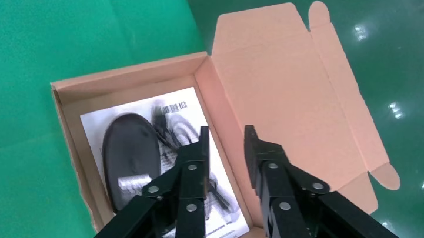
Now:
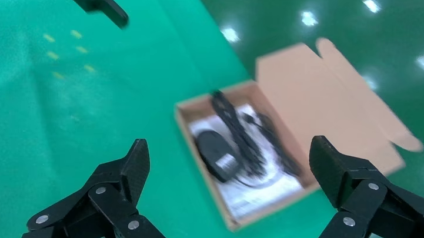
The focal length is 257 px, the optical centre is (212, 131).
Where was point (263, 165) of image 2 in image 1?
hidden
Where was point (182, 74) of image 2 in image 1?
[79, 9]
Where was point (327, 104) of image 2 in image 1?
[305, 110]
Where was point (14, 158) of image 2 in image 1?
out of view
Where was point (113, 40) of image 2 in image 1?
out of view
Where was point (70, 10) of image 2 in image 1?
out of view
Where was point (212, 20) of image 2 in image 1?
out of view
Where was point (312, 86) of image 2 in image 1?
[291, 76]
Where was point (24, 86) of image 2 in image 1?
out of view
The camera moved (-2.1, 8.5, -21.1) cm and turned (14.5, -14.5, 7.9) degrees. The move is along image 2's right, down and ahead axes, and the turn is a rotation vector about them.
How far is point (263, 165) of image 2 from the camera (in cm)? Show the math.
Same point in image 1: hidden, so can't triangulate
Depth by eye ≈ 49.0 cm
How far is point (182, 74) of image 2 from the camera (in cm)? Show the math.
Same point in image 1: (79, 9)
Lens distortion: small
With the camera's turn undone = (79, 9) rotated by (-14.5, 14.5, -7.9) degrees = (151, 101)
Parallax in x = 151 - 182 = -31 px
Pixels from centre = 151 - 212 = -61 px
Depth = (focal length × move right - pixels from centre × move ahead) / parallax = (257 × (-2.1) - (-61) × (-21.1)) / (-31) = (-539.7 - 1287.1) / (-31) = -1826.8 / (-31) = 58.9 cm
